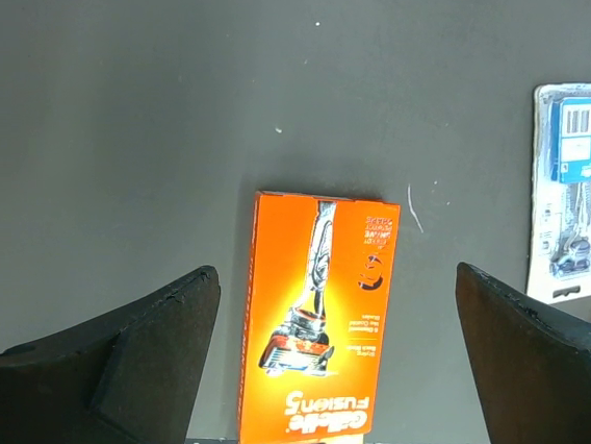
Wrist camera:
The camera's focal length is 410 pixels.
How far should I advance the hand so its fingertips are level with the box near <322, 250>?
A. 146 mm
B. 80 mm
B. 80 mm
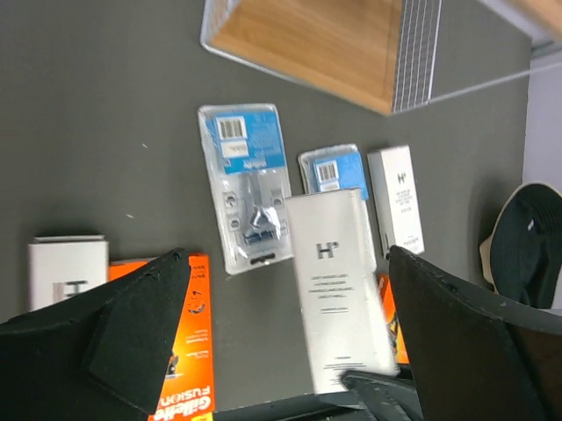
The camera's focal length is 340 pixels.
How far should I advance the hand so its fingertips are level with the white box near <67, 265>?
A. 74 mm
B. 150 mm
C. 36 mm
A. 74 mm
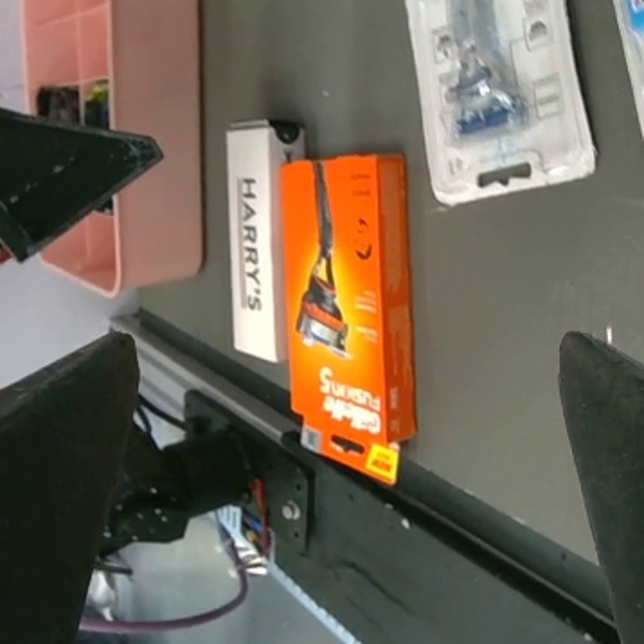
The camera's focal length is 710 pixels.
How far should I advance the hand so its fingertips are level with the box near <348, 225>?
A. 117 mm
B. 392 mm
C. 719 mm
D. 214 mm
D. 214 mm
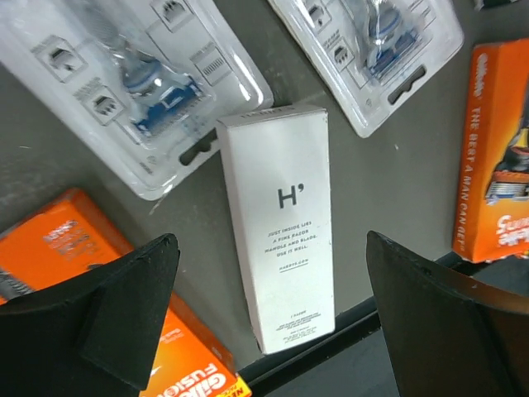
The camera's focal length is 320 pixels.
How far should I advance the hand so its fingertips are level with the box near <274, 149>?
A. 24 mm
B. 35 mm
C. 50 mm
C. 50 mm
